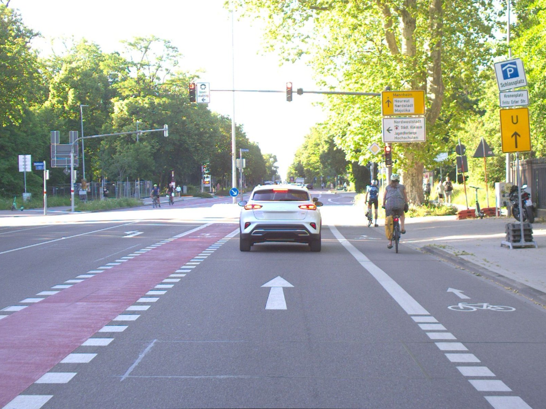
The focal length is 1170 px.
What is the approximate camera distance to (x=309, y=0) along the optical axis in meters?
51.5

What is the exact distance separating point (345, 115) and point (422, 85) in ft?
12.3

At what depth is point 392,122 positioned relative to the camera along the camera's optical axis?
160ft

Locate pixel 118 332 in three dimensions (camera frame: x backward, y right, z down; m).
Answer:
(-11.67, -1.55, 1.27)

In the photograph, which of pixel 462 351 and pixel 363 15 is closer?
pixel 462 351

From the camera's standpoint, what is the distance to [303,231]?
25.1m

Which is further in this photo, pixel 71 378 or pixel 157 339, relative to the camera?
pixel 157 339

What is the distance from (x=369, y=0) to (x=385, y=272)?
3547 centimetres

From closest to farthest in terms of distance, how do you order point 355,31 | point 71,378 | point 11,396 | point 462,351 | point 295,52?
point 11,396 < point 71,378 < point 462,351 < point 295,52 < point 355,31

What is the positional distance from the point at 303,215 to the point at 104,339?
561 inches

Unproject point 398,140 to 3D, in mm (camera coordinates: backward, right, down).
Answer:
(-49270, 5277, -2662)

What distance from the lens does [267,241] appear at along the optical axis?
25660 millimetres

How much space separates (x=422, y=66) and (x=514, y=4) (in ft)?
15.1

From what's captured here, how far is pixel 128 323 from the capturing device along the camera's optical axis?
40.6 feet

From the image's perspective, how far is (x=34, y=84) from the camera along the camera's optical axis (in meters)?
46.6

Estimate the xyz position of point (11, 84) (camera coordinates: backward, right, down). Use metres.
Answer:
(-46.50, -10.42, -4.78)

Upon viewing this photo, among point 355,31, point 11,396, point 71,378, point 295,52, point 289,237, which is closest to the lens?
point 11,396

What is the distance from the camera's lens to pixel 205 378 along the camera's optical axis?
8832 millimetres

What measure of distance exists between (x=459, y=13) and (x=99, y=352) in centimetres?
4431

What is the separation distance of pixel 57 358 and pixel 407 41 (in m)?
45.6

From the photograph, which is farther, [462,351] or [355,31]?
[355,31]

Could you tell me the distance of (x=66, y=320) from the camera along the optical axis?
12598mm

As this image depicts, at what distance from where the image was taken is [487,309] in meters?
13.8
